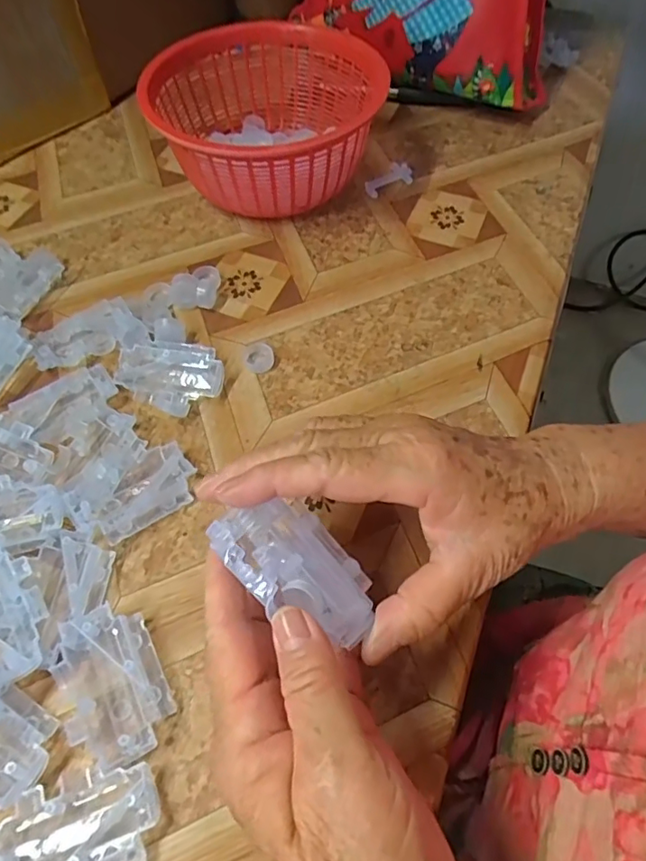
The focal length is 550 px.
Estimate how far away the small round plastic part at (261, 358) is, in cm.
38.1
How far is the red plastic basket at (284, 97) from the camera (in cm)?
47.4
